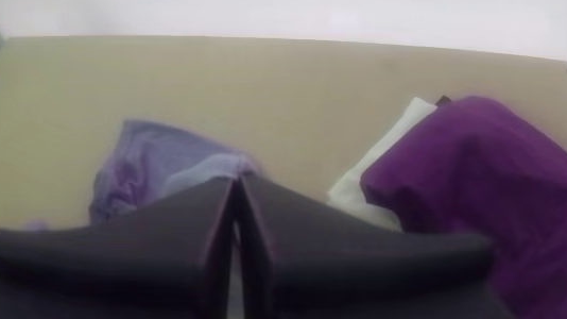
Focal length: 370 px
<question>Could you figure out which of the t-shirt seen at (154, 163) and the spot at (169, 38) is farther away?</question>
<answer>The spot at (169, 38)</answer>
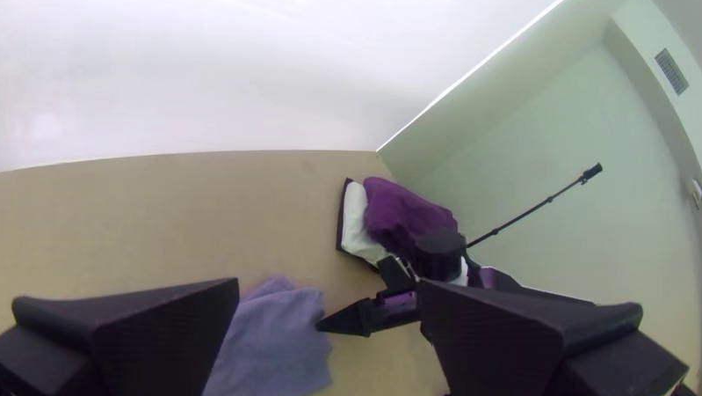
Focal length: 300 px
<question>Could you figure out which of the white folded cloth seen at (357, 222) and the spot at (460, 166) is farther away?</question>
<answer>The spot at (460, 166)</answer>
